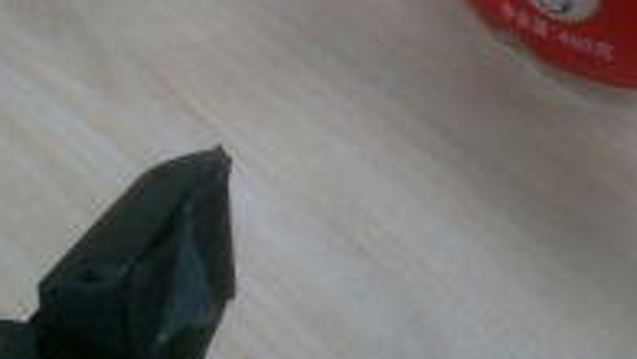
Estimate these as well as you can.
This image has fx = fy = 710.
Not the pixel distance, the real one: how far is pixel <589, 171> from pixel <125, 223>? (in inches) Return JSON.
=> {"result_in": 5.1}
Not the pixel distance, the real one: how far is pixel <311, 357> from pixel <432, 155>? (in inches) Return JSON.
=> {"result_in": 2.4}
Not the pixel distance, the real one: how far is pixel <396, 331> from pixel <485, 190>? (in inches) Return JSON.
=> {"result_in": 1.7}
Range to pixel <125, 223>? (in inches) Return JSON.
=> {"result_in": 3.1}
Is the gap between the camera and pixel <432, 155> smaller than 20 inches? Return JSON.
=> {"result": true}
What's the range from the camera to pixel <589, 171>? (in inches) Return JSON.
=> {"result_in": 6.8}
